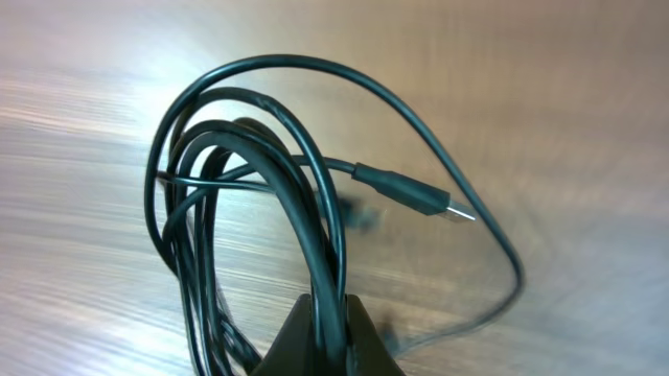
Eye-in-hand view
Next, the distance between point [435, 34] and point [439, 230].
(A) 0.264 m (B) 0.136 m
B
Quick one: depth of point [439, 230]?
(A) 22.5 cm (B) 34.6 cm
A
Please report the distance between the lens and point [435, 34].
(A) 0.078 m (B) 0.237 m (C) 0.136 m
B
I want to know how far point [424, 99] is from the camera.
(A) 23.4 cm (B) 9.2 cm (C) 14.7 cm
A
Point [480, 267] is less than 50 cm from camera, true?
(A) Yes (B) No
A
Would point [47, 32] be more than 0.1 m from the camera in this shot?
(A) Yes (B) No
A
